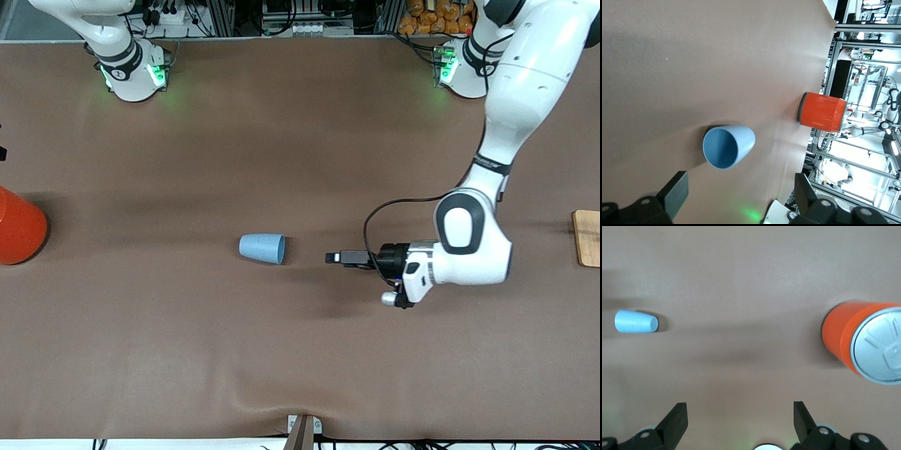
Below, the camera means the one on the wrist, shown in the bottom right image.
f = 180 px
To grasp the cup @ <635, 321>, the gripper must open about 7.1 centimeters.
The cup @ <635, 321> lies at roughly 56.4 centimeters from the camera.
